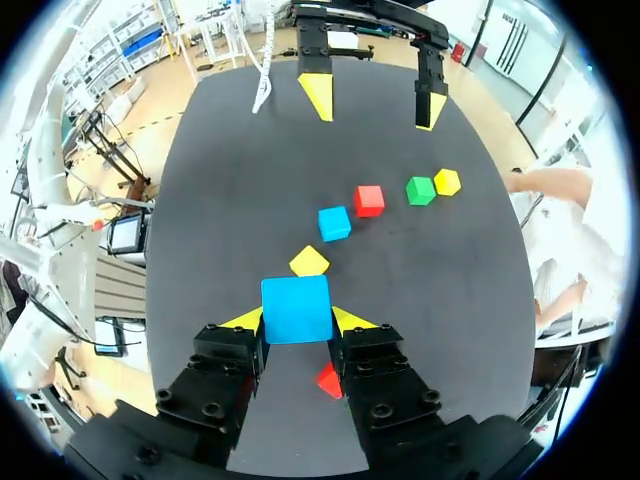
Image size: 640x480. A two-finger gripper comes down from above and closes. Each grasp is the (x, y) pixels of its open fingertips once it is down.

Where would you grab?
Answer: [[397, 191], [436, 193]]

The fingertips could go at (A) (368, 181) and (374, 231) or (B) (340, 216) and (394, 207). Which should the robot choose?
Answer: A

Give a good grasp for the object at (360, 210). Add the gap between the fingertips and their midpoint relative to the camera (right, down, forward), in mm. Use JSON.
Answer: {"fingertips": [[345, 206], [387, 205]], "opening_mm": 59, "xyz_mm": [79, -34, 265]}

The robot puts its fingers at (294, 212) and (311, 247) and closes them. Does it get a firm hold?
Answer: No

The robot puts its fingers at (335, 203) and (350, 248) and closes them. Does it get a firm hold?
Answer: Yes

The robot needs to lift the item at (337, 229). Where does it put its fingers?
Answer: [[310, 232], [353, 223]]

